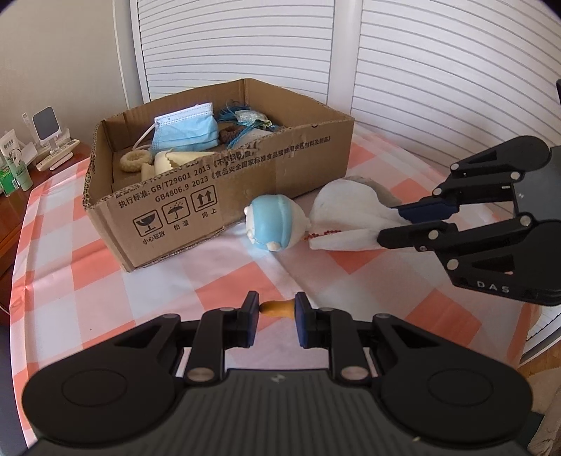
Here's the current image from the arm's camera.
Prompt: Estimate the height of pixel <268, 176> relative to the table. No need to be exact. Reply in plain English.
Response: Its height is 4 cm.

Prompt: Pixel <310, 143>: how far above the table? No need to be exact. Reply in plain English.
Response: It's 6 cm up.

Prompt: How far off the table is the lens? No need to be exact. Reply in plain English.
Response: It's 17 cm up.

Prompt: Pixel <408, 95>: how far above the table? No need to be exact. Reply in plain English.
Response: It's 6 cm up.

